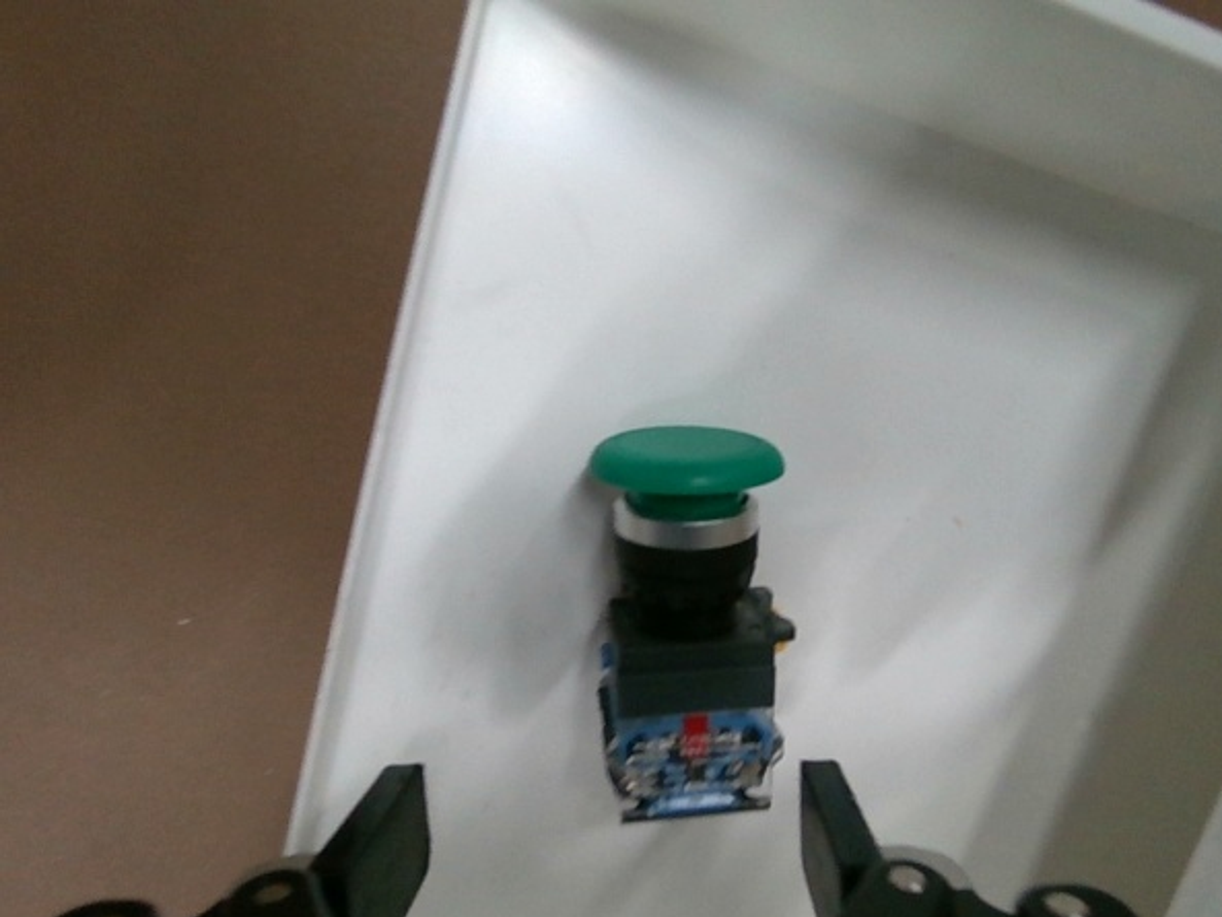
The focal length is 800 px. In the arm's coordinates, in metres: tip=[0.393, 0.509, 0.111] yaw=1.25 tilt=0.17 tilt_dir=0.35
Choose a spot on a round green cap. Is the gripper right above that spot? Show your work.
Round green cap: at (681, 472)
Spot straight below the gripper: (604, 703)
Offset right in the picture ≈ 0.020 m
Offset up in the picture ≈ 0.058 m
Picture right, in the arm's axes = (cos(yaw), sin(yaw)) = (cos(1.25), sin(1.25)) = (0.315, 0.949)
Picture up, in the arm's axes = (-sin(yaw), cos(yaw)) = (-0.949, 0.315)
Move = offset right × picture right + offset up × picture up = 0.020 × (0.315, 0.949) + 0.058 × (-0.949, 0.315) = (-0.049, 0.037) m
Target = tip + move = (0.393, 0.509) + (-0.049, 0.037) = (0.344, 0.546) m
Length of the move = √((-0.049)² + 0.037²) = 0.061 m
Lined up (within 0.02 m)? 0.061 ≥ 0.02, so no
